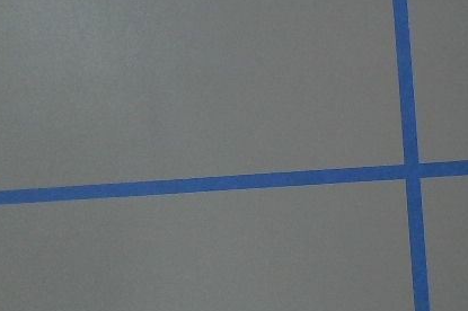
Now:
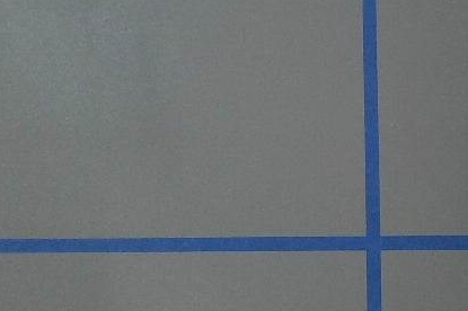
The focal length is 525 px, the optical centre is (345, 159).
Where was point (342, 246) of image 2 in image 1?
[380, 175]
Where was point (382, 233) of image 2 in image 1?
[421, 161]
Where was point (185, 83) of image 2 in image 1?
[208, 19]
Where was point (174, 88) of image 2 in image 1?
[197, 24]
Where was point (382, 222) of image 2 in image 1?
[421, 151]
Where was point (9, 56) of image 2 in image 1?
[26, 3]
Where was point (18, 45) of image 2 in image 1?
out of view
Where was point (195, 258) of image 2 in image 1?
[231, 196]
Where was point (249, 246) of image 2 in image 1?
[285, 181]
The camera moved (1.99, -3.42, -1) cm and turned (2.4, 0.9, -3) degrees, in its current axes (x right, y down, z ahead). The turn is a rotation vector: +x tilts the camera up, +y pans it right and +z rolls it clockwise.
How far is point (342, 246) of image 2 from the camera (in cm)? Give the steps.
Match in image 1: (380, 175)
Lens distortion: small
Corrected for the turn = (380, 175) rotated by (-2.4, -0.9, 3) degrees = (370, 199)
Shift in y = 199 - 246 = -47 px
Pixels from centre = 199 - 159 = 40 px
Depth = (focal length * move down - pixels from centre * move ahead) / shift = (525 * (-3.42) - 40 * (-1)) / (-47) = (-1795.5 - (-40)) / (-47) = -1755.5 / (-47) = 37.4 cm
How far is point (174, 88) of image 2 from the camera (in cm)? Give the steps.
Match in image 1: (197, 24)
Lens distortion: small
Corrected for the turn = (197, 24) rotated by (-2.4, -0.9, 3) degrees = (196, 39)
Shift in y = 39 - 88 = -49 px
Pixels from centre = 39 - 159 = -120 px
Depth = (focal length * move down - pixels from centre * move ahead) / shift = (525 * (-3.42) - (-120) * (-1)) / (-49) = (-1795.5 - 120) / (-49) = -1915.5 / (-49) = 39.1 cm
